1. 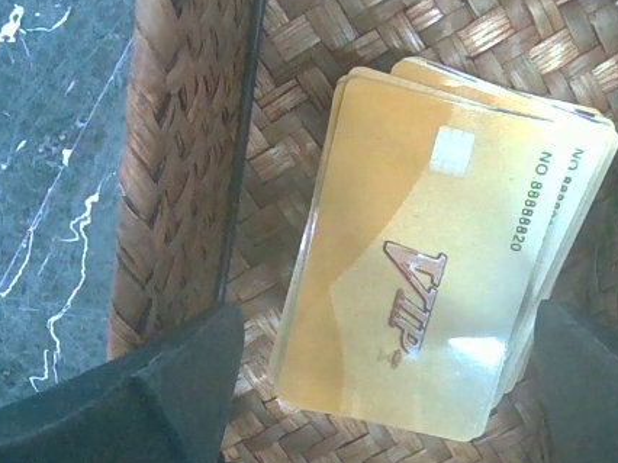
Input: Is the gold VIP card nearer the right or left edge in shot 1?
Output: Right.
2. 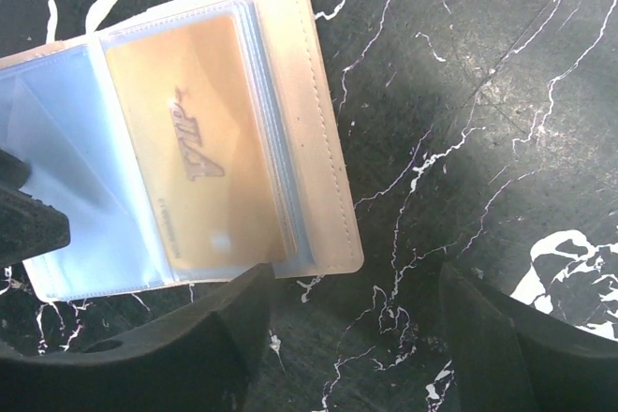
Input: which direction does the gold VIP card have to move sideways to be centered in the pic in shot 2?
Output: Right.
